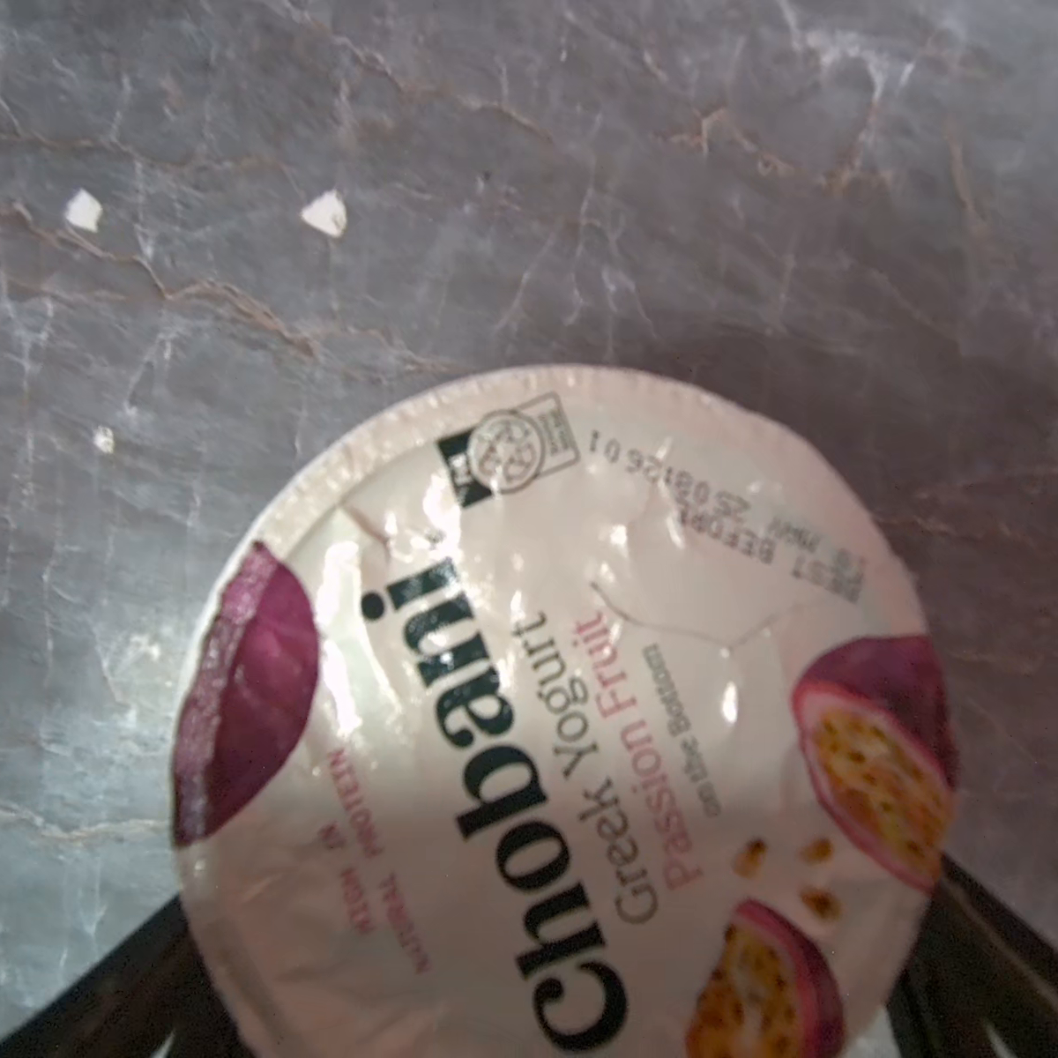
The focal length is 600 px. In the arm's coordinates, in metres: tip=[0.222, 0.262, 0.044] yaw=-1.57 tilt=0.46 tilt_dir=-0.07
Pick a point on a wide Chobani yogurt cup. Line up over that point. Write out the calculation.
Wide Chobani yogurt cup: at (560, 686)
Spot straight below the gripper: (573, 857)
Gap right in the picture ≈ -0.003 m
Gap up in the picture ≈ 0.033 m
Picture right, in the arm's axes = (cos(yaw), sin(yaw)) = (cos(-1.57), sin(-1.57)) = (0.001, -1.000)
Picture up, in the arm's axes = (-sin(yaw), cos(yaw)) = (1.000, 0.001)
Move = gap right · picture right + gap up · picture up = -0.003 · (0.001, -1.000) + 0.033 · (1.000, 0.001) = (0.033, 0.003) m
Target = tip + move = (0.222, 0.262) + (0.033, 0.003) = (0.255, 0.265) m
Distance to move = √(0.033² + 0.003²) = 0.033 m
Lined up before moving (within 0.02 m)? 0.033 ≥ 0.02, so no
